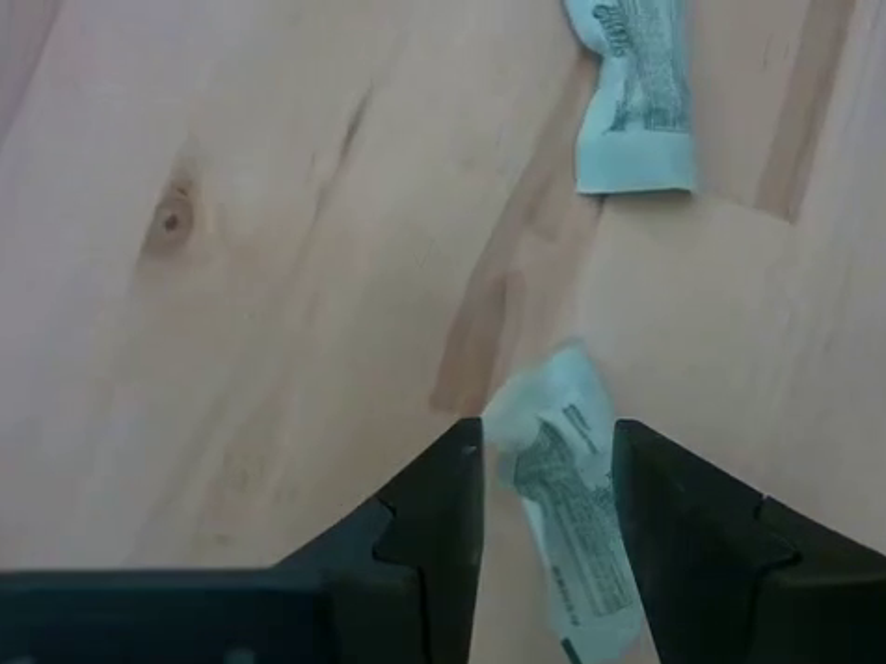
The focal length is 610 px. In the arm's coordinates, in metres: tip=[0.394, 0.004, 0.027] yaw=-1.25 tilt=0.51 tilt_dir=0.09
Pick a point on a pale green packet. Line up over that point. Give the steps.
Pale green packet: at (561, 488)
Going straight down, the gripper lands at: (537, 443)
Gap right in the image ~ 0.005 m
Gap up in the image ~ -0.009 m
Image right, in the arm's axes = (cos(yaw), sin(yaw)) = (cos(-1.25), sin(-1.25)) = (0.315, -0.949)
Image up, in the arm's axes = (-sin(yaw), cos(yaw)) = (0.949, 0.315)
Move = gap right * image right + gap up * image up = 0.005 * (0.315, -0.949) + (-0.009) * (0.949, 0.315) = (-0.007, -0.008) m
Target = tip + move = (0.394, 0.004) + (-0.007, -0.008) = (0.387, -0.004) m
Length of the move = sqrt((-0.007)**2 + (-0.008)**2) = 0.011 m
Already lined up (within 0.02 m)? 0.011 < 0.02, so yes
